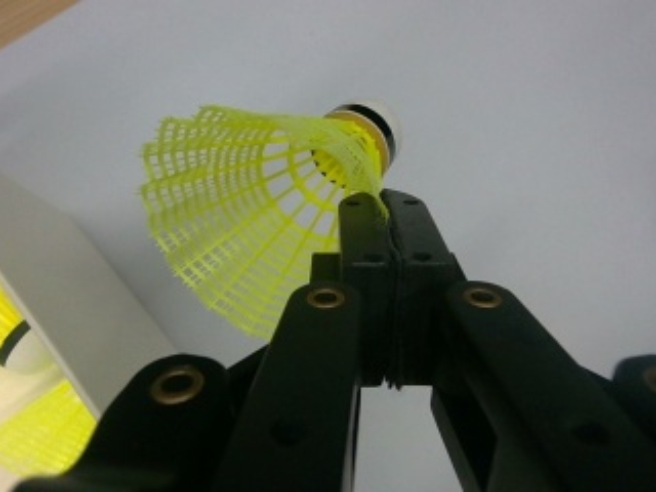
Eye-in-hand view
If I drew a straight line from the spot at (54, 335) to the spot at (130, 160), how long would it be in centimetres?
18.9cm
In three-dimensional space, how far apart are the spot at (66, 134) and the spot at (636, 89) in centimetres?
40.1cm
Looking at this photo, is the spot at (142, 140) farther from the camera than the spot at (54, 335)?
yep
Who's farther from the camera here, the spot at (66, 134) or the spot at (400, 269)?
the spot at (66, 134)
distance camera the spot at (130, 160)
[centimetres]
29.2cm
